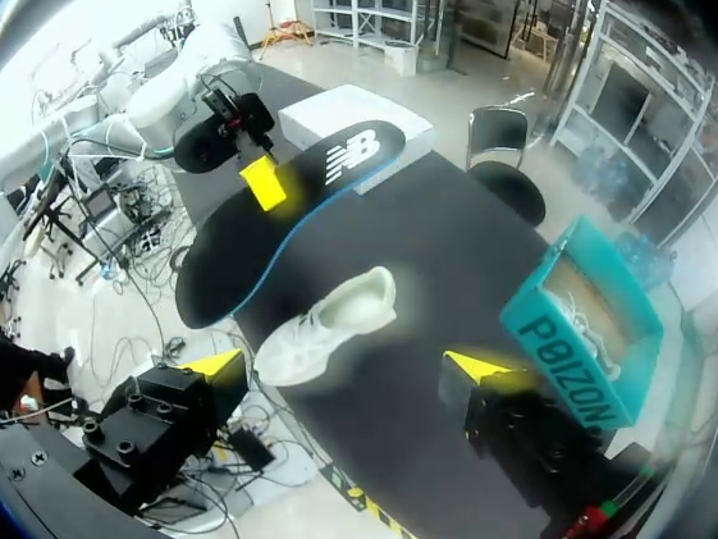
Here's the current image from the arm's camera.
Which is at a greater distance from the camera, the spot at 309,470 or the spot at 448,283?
the spot at 309,470
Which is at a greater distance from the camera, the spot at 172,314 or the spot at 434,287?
the spot at 172,314
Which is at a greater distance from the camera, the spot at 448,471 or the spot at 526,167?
the spot at 526,167
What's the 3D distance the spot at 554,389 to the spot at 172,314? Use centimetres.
174.2 cm
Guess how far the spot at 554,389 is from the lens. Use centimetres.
43.4 cm
